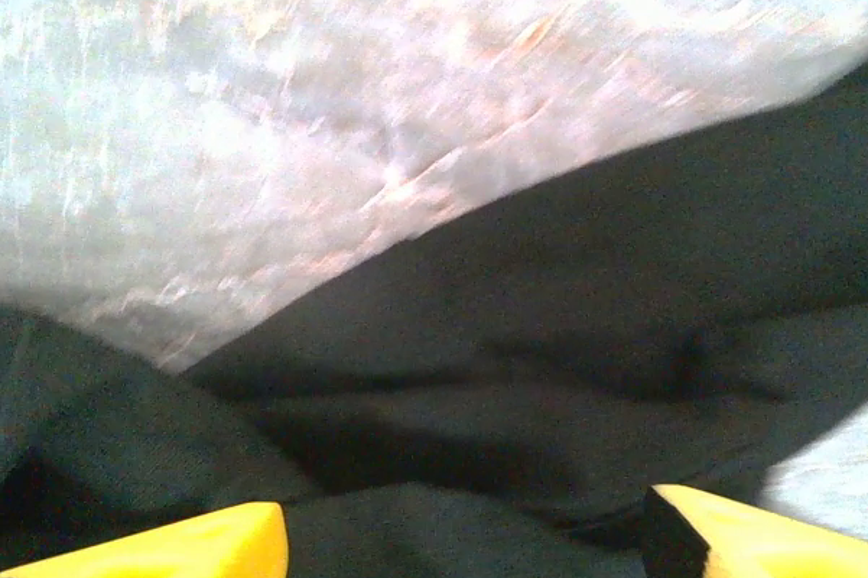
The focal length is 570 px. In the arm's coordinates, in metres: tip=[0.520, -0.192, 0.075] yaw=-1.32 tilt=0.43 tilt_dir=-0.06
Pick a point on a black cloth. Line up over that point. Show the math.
Black cloth: pixel (459, 416)
Going straight down, the gripper lands at: (439, 443)
Error right in the image ≈ 0.006 m
Error up in the image ≈ 0.006 m
Image right, in the arm's axes = (cos(yaw), sin(yaw)) = (cos(-1.32), sin(-1.32)) = (0.248, -0.969)
Image up, in the arm's axes = (-sin(yaw), cos(yaw)) = (0.969, 0.248)
Move = error right × image right + error up × image up = 0.006 × (0.248, -0.969) + 0.006 × (0.969, 0.248) = (0.007, -0.004) m
Target = tip + move = (0.520, -0.192) + (0.007, -0.004) = (0.527, -0.196) m
Distance to move = √(0.007² + (-0.004)²) = 0.008 m
Lined up already (within 0.02 m)? 0.008 < 0.02, so yes
